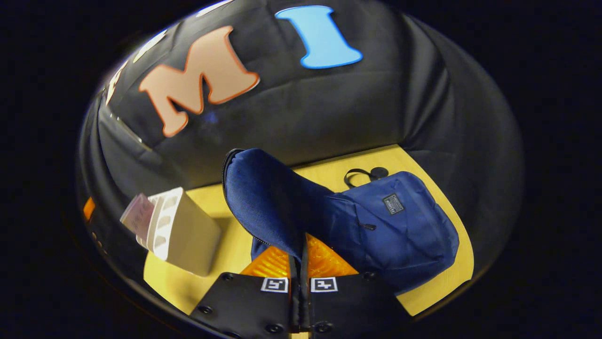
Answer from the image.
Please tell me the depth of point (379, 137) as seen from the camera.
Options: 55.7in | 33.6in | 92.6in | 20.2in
20.2in
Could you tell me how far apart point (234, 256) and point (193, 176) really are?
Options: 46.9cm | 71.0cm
46.9cm
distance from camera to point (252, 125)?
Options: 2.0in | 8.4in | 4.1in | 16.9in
16.9in
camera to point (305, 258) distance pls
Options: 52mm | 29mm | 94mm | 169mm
94mm
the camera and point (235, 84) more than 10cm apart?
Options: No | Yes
Yes
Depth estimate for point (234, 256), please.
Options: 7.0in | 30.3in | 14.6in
14.6in
